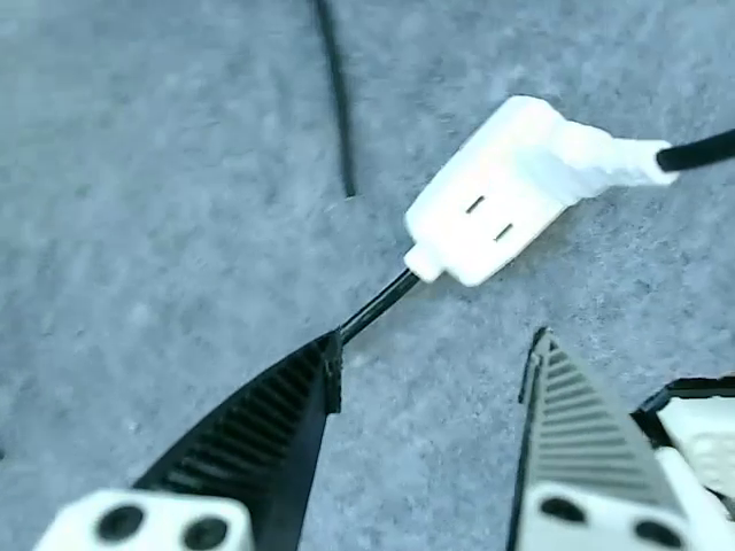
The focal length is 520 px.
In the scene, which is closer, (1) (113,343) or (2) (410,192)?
(2) (410,192)

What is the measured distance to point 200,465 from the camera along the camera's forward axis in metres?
0.086

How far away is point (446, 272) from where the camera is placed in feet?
0.557

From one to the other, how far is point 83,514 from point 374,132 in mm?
115

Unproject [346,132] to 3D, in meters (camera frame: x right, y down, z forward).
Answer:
(-0.006, -0.041, 0.149)

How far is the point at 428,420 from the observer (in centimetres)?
19.8

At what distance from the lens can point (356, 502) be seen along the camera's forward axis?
218mm

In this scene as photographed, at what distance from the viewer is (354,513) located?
0.221 metres

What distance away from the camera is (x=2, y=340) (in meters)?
0.179

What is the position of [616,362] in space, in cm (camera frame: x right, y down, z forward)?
(8.9, 3.1, 18.6)

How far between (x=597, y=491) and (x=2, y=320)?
18.6 centimetres

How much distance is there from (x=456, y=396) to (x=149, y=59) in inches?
5.83

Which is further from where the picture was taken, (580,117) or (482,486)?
(482,486)

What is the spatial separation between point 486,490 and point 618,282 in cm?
10.3

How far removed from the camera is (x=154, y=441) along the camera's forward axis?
0.200 m

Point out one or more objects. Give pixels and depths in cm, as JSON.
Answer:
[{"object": "white socket", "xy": [488, 207], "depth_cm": 14.1}]

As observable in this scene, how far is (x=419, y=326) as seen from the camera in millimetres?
179
